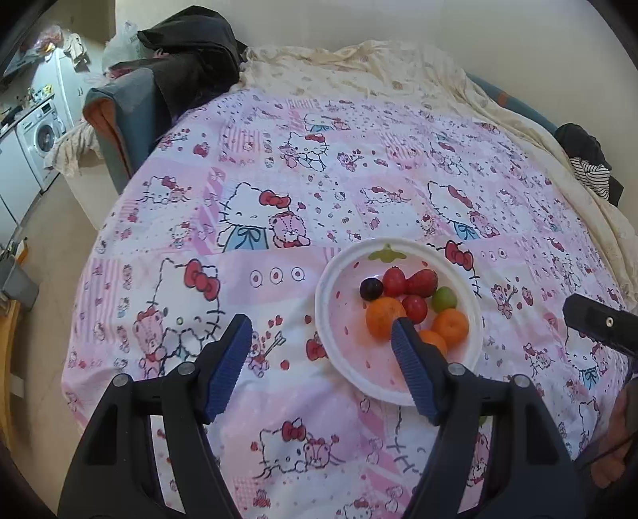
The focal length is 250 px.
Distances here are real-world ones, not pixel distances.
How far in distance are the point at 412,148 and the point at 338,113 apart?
24.3cm

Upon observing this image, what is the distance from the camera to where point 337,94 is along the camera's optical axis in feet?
2.360

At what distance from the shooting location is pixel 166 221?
0.833 ft

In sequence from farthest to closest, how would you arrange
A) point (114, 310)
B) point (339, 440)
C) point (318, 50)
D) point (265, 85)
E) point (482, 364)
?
point (318, 50)
point (265, 85)
point (482, 364)
point (114, 310)
point (339, 440)

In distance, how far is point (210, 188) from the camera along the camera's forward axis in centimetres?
30.6

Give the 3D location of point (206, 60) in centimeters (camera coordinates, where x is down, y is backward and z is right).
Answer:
(-77.2, -66.0, -45.0)

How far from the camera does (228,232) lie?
27.1cm

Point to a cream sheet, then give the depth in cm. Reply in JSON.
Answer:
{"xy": [379, 68], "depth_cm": 95.0}

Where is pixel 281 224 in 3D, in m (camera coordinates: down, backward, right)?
(-0.038, -0.290, -0.047)

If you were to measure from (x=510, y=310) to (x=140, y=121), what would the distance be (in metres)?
0.665

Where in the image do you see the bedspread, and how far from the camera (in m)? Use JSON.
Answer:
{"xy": [279, 223], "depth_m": 0.289}

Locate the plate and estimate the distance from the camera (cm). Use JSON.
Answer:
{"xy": [331, 287], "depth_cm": 25.3}

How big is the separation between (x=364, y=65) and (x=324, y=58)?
0.212 metres

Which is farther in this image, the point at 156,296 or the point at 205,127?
the point at 205,127

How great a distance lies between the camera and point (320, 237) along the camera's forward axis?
0.290 m

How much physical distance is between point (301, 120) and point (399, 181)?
0.289 meters

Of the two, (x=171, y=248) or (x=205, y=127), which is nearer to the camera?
(x=171, y=248)

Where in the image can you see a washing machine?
[39, 135]

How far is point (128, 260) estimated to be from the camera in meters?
0.217

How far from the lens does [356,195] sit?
1.185 feet

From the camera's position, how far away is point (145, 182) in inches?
10.51
